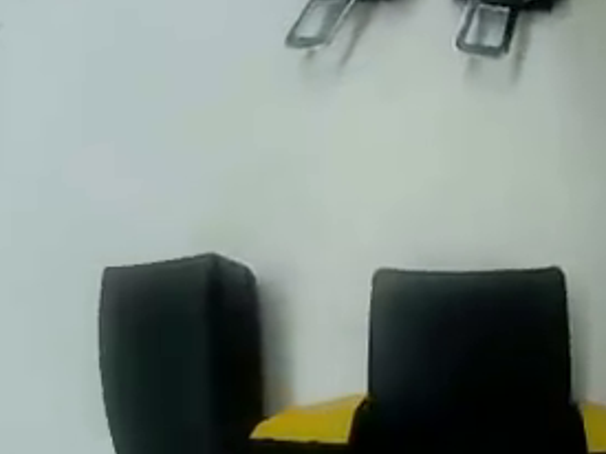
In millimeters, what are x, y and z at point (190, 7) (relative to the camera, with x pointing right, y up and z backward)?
(-72, 118, -242)

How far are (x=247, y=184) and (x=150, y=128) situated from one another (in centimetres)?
6.6

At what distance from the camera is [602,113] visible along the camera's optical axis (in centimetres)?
14.3

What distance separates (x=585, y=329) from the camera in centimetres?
12.1

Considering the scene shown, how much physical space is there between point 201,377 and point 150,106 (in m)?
0.141

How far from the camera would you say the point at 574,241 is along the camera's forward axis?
0.132 meters

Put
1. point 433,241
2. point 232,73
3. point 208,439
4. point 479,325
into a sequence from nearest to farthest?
point 479,325 < point 208,439 < point 433,241 < point 232,73

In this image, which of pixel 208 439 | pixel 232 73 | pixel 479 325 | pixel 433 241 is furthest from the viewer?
pixel 232 73

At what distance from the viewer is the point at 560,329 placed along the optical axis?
93 millimetres

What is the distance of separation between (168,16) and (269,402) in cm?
21.1

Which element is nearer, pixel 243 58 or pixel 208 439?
pixel 208 439

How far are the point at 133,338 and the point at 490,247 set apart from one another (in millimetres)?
117

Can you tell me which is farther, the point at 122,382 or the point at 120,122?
the point at 120,122

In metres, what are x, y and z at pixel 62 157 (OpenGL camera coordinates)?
(-0.133, 0.031, -0.228)

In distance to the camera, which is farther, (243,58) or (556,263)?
(243,58)

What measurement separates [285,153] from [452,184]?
0.066m

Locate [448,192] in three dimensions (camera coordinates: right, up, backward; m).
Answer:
(0.049, 0.011, -0.152)

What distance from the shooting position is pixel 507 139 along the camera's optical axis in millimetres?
152

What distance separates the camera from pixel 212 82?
0.210 metres

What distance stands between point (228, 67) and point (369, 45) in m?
0.068

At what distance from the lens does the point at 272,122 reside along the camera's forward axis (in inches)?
7.43

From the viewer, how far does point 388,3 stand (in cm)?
19.6

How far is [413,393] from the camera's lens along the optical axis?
0.100 m
